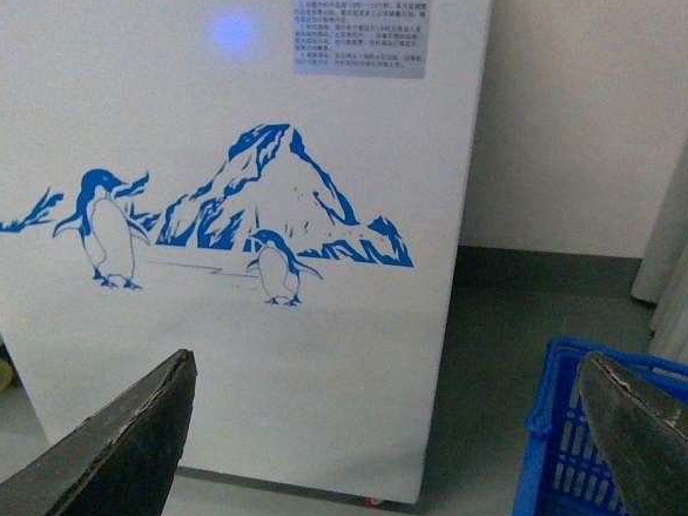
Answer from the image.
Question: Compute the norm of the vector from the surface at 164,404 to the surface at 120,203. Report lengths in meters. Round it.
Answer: ~0.41 m.

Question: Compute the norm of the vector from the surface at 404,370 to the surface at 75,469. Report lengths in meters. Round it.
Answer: ~0.45 m.

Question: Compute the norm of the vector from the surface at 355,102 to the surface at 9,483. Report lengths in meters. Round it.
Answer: ~0.35 m.

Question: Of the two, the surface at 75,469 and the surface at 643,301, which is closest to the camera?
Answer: The surface at 75,469.

